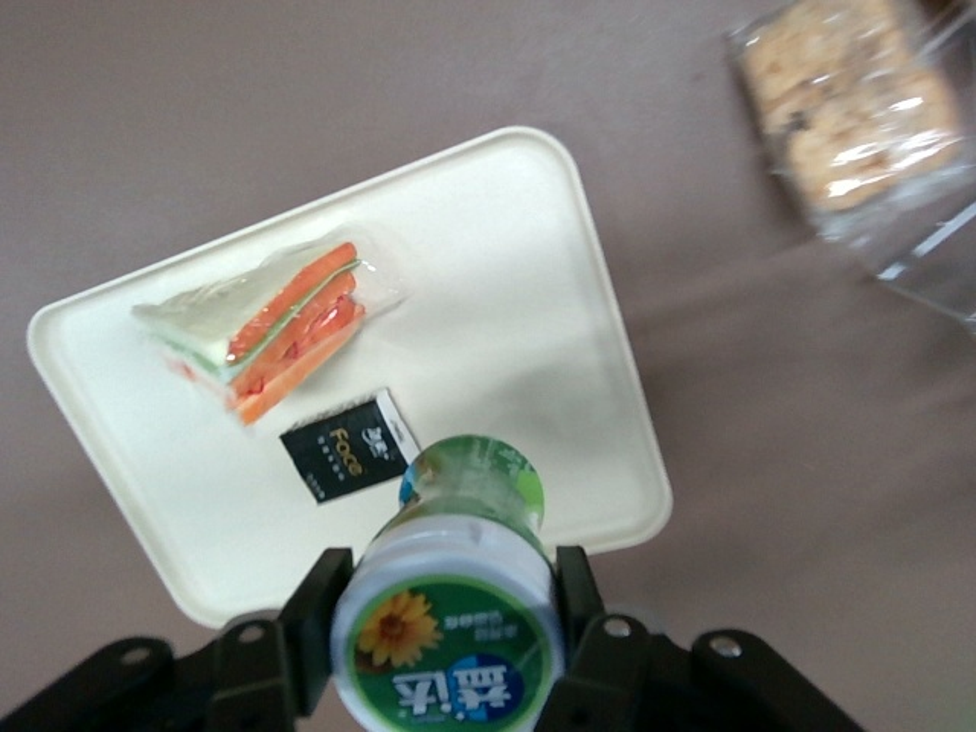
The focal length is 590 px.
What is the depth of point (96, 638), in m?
0.478
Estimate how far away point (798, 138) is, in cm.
26.5
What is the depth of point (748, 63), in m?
0.279
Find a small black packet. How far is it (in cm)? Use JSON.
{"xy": [360, 446], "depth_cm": 36.3}
